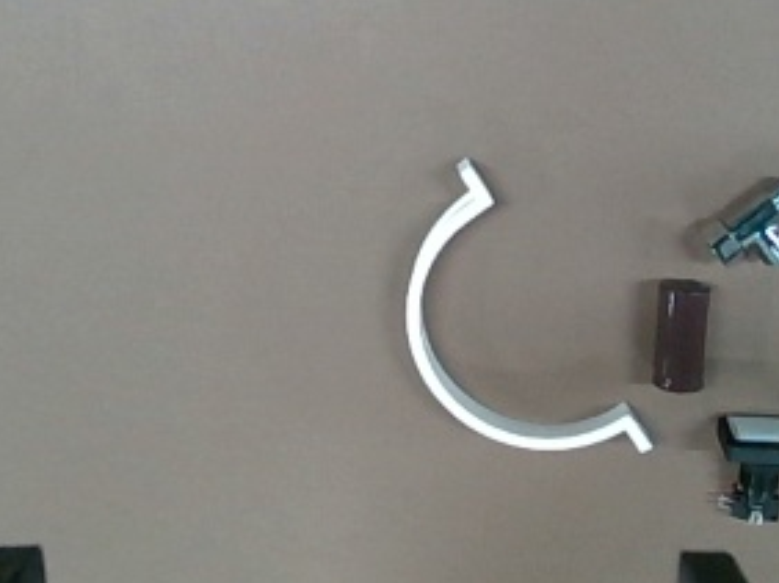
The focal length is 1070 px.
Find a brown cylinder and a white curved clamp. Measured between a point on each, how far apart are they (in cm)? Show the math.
Brown cylinder: at (680, 327), depth ~ 61.0 cm
White curved clamp: at (620, 418), depth ~ 62.9 cm
Gap across the image ~ 6.4 cm
Depth gap = 62.9 - 61.0 = 1.9 cm
Straight-line distance = sqrt(gap across the image**2 + depth gap**2) = sqrt(6.4**2 + 1.9**2) = 6.7 cm
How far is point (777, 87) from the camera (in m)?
0.606
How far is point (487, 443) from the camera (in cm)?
65.5
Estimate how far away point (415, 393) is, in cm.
65.2
